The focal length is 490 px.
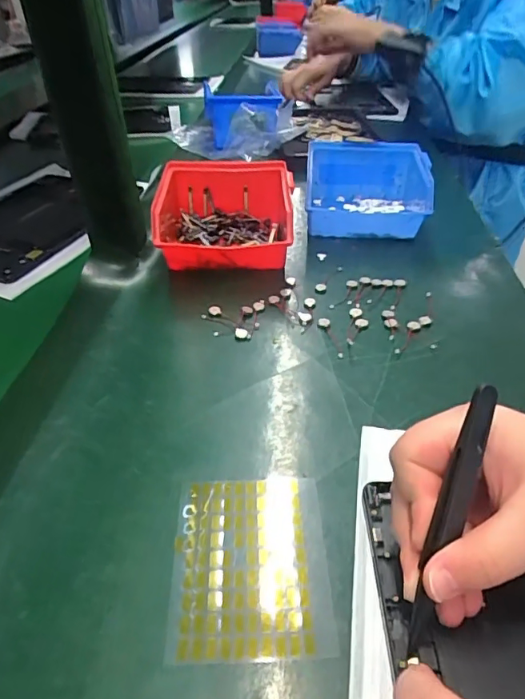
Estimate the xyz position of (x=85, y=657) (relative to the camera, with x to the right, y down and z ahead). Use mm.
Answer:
(-76, 132, 211)

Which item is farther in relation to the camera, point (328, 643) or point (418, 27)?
point (418, 27)

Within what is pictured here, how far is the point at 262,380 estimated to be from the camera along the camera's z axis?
34.5 cm

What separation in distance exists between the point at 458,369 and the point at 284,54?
131.0 cm

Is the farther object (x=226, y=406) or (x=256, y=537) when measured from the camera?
(x=226, y=406)

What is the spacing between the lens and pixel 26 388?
0.34m

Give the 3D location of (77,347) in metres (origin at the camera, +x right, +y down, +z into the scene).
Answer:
(-0.139, -0.002, 0.369)

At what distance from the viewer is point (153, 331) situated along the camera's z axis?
39.0cm

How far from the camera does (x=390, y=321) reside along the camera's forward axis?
1.284ft

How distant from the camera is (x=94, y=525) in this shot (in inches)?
10.21

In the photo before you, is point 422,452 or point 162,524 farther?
point 162,524

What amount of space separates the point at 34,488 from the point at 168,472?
0.244 feet

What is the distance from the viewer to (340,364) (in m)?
0.36

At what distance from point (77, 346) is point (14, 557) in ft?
0.54

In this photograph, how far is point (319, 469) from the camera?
0.28m

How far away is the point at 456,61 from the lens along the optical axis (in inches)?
24.83

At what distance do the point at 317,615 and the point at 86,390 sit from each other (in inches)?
8.13

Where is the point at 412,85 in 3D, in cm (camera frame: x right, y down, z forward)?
(21.6, -38.0, 70.7)

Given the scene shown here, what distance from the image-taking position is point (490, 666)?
0.670ft

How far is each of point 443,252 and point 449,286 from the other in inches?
3.24

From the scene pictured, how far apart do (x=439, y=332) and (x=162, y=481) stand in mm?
239

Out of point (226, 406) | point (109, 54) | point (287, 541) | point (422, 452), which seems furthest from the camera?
point (109, 54)

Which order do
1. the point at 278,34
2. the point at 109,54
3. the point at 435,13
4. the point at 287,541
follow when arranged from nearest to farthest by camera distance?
the point at 287,541 → the point at 109,54 → the point at 435,13 → the point at 278,34
